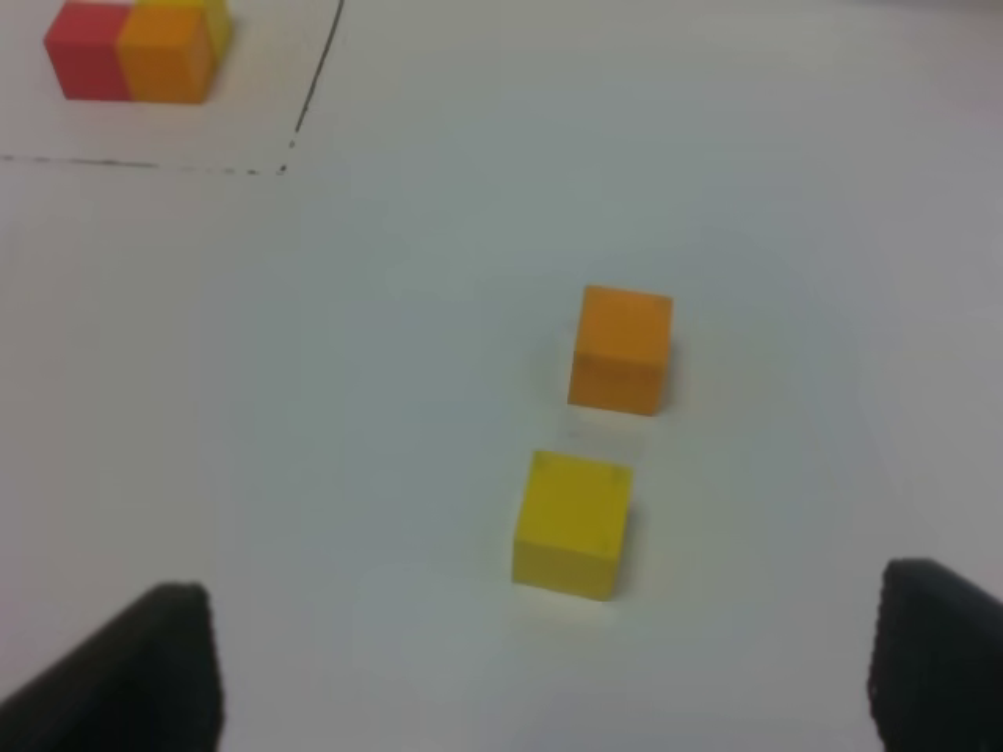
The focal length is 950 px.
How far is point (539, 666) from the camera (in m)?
0.36
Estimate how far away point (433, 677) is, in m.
0.36
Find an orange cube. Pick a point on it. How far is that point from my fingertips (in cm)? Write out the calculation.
Where the fingertips would meet: pixel (524, 614), depth ≈ 12.0 cm
Orange cube: pixel (621, 348), depth ≈ 41.5 cm
Ahead = object depth - fingertip depth = 41.5 - 12.0 = 29.5 cm
Right of the fingertips ≈ 4.8 cm
Down from the fingertips ≈ -4.2 cm
Distance = √(ahead² + right² + down²) = √(29.5² + 4.8² + (-4.2)²) = 30.2 cm
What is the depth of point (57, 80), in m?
0.60
